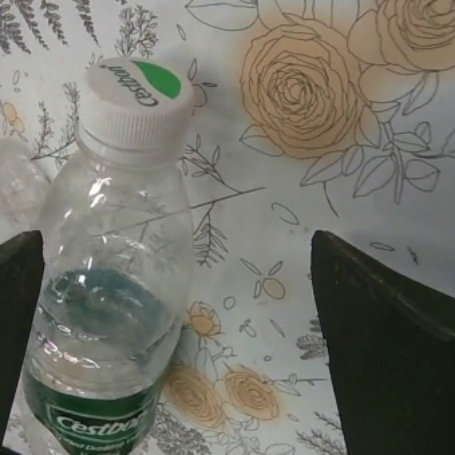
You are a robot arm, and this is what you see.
Determine the physical width of the white cap at x=137, y=103. (in centimetres) Number only.
3.1
Compute the norm of the vector from the white cap at x=137, y=103 to the bottle at x=117, y=218. (in centimetres) Number only.
4.4
Figure out whether the white cap at x=137, y=103 or the bottle at x=117, y=218 is nearer the camera.
white cap
